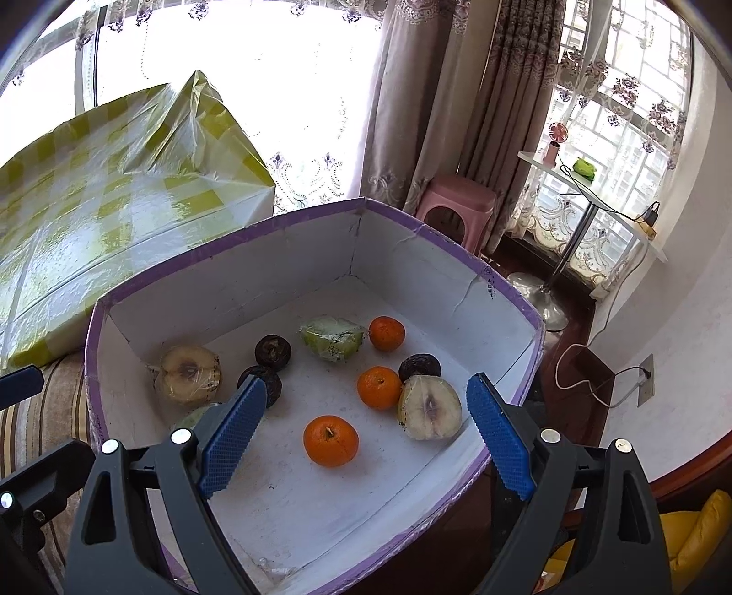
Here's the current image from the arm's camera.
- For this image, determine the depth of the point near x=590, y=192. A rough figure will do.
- 71 cm.
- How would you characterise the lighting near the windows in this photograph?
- Very bright and overexposed.
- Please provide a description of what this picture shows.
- A gripper with blue pads is positioned over a white, purple-edged box containing oranges, dark round items and other produce, in a room with curtained windows, a pink stool and a small white table.
